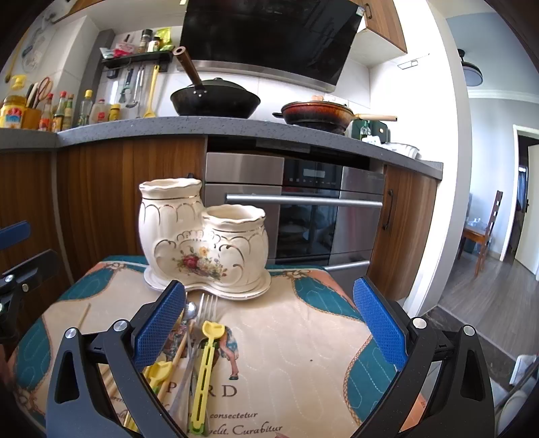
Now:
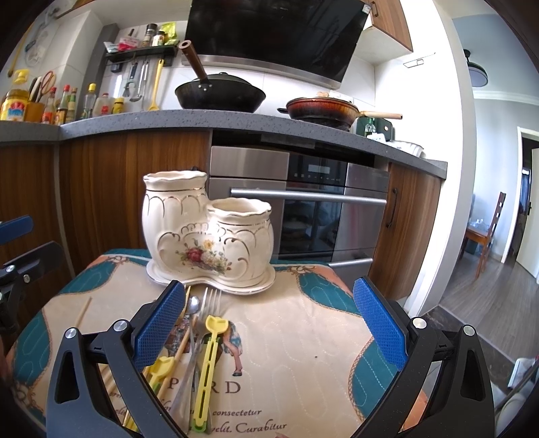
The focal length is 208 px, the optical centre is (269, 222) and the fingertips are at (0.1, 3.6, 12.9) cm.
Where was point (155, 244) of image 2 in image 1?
[152, 251]
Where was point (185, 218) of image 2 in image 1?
[180, 226]
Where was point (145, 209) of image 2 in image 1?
[141, 217]
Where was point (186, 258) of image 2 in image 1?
[182, 265]
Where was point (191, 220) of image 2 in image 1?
[187, 228]
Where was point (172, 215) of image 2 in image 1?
[168, 223]
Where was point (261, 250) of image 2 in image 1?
[256, 256]
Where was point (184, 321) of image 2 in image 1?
[181, 327]
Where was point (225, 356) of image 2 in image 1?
[222, 361]
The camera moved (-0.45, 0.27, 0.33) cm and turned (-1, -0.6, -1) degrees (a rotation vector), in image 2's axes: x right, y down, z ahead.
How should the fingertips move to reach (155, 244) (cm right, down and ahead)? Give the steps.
Same point in image 1: (152, 251)
Lens distortion: too large to triangulate
Depth by eye ≈ 21.8 cm
Right of the camera ≈ -13.4 cm
Down from the camera ≈ 2.5 cm
From the fingertips = (right, down, depth) - fingertips = (-13.4, 2.5, 21.8) - (0.1, 3.6, 12.9) = (-13.5, -1.1, 8.9) cm
Is that point where the fingertips would close? no
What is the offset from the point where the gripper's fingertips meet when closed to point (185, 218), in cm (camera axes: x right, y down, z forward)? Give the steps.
Same point in image 1: (180, 226)
Lens distortion: small
With the camera's turn undone = (180, 226) rotated by (1, 0.6, 1) degrees = (183, 221)
Parallax in y = 221 - 218 = 3 px, too small to triangulate
Depth by eye ≈ 21.9 cm
Right of the camera ≈ -9.5 cm
Down from the camera ≈ -0.4 cm
From the fingertips = (right, down, depth) - fingertips = (-9.5, -0.4, 21.9) - (0.1, 3.6, 12.9) = (-9.6, -4.0, 9.0) cm
Is that point where the fingertips would close? no
